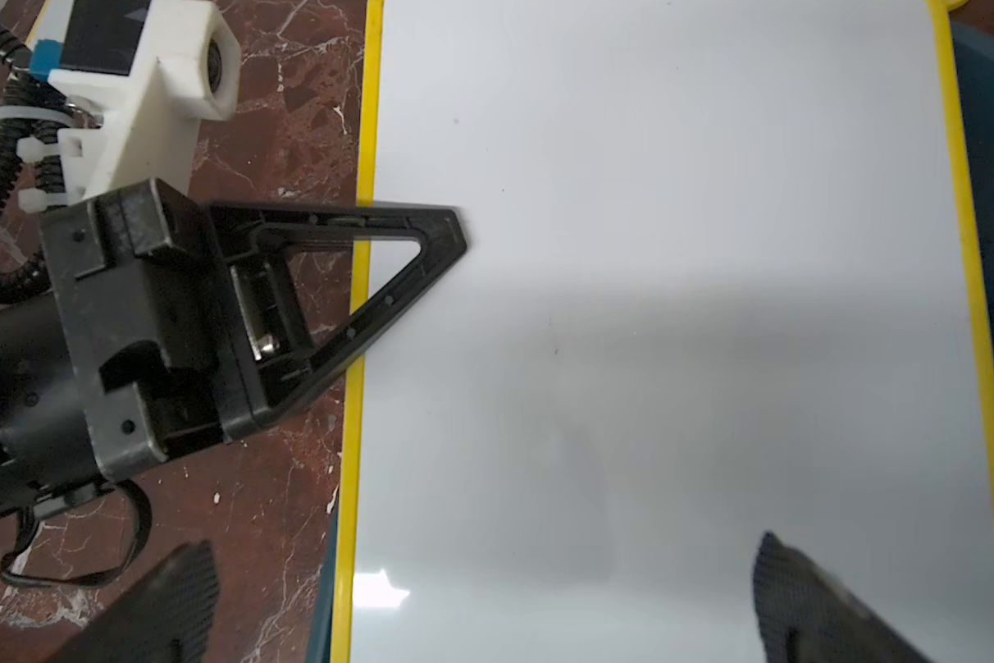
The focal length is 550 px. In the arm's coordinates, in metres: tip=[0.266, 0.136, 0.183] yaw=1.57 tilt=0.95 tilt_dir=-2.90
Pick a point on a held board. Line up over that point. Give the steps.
Held board: at (649, 269)
Spot straight below the gripper: (575, 555)
Offset right in the picture ≈ 0.033 m
Offset up in the picture ≈ 0.083 m
Picture right, in the arm's axes = (cos(yaw), sin(yaw)) = (cos(1.57), sin(1.57)) = (0.001, 1.000)
Picture up, in the arm's axes = (-sin(yaw), cos(yaw)) = (-1.000, 0.001)
Move = offset right × picture right + offset up × picture up = 0.033 × (0.001, 1.000) + 0.083 × (-1.000, 0.001) = (-0.083, 0.033) m
New position = tip + move = (0.266, 0.136) + (-0.083, 0.033) = (0.183, 0.169) m
Distance to move = √((-0.083)² + 0.033²) = 0.089 m
Lined up before the move (within 0.02 m)? 0.089 ≥ 0.02, so no
